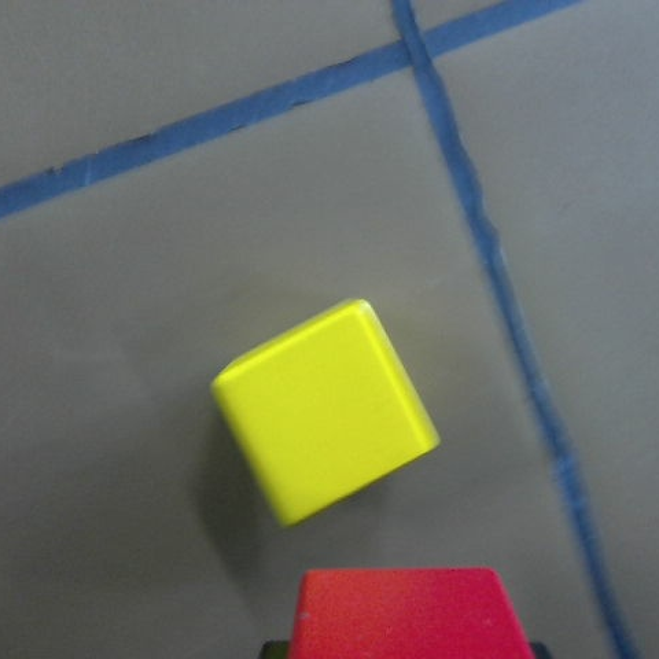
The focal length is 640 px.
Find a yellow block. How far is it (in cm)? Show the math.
Pixel: (321, 405)
Endpoints: (243, 452), (403, 369)
Size in pixels = √((403 - 243)² + (452 - 369)²) = 180 px
True size ≈ 5.2 cm
Distance from the camera = focal length · true size / size in pixels = 640 · 5.2 / 180 = 18.5 cm
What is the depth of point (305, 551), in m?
0.235
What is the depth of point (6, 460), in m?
0.222
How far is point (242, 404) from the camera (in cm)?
18.1
